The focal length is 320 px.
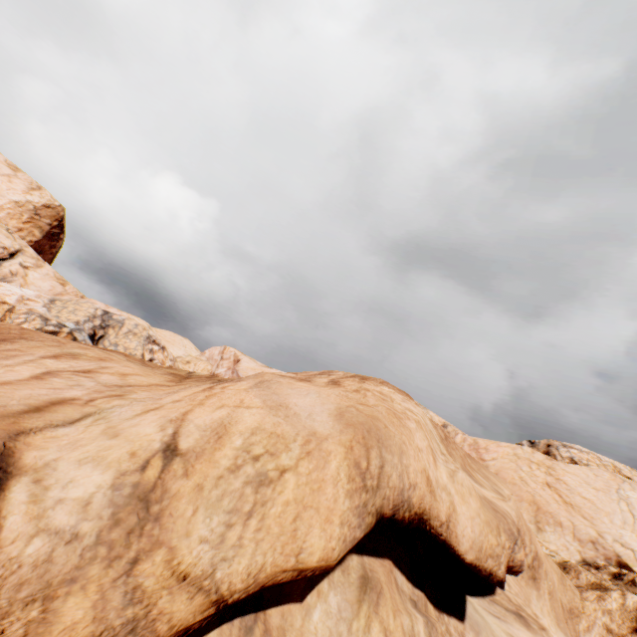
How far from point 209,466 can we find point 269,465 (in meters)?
0.71

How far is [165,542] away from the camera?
310 centimetres

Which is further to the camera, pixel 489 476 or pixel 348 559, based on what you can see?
pixel 489 476

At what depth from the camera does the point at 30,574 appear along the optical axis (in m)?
2.60

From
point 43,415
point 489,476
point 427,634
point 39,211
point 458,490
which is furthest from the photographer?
point 39,211

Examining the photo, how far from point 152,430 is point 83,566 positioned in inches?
59.9

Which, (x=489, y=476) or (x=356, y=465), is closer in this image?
(x=356, y=465)

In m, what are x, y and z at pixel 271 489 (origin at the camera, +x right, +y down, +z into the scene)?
(-0.56, 2.03, 3.79)

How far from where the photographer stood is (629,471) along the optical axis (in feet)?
218

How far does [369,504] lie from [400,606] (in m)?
1.75

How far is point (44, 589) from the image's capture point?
2.60 meters

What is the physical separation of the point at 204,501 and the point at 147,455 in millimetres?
874

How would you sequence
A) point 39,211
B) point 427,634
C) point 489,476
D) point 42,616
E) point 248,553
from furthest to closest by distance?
1. point 39,211
2. point 489,476
3. point 427,634
4. point 248,553
5. point 42,616

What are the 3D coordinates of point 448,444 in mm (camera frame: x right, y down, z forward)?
(3435, 3329, 8422)

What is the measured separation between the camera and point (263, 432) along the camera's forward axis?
4359 millimetres

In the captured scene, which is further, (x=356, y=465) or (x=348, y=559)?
(x=348, y=559)

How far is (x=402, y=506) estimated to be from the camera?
4.95 metres

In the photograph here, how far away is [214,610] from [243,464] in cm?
132

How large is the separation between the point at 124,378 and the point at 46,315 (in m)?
32.4

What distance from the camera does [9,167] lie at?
53000 mm

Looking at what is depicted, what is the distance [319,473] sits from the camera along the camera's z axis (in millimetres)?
4211

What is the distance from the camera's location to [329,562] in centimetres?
386

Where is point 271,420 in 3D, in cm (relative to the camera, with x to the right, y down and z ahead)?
(-68, 148, 461)
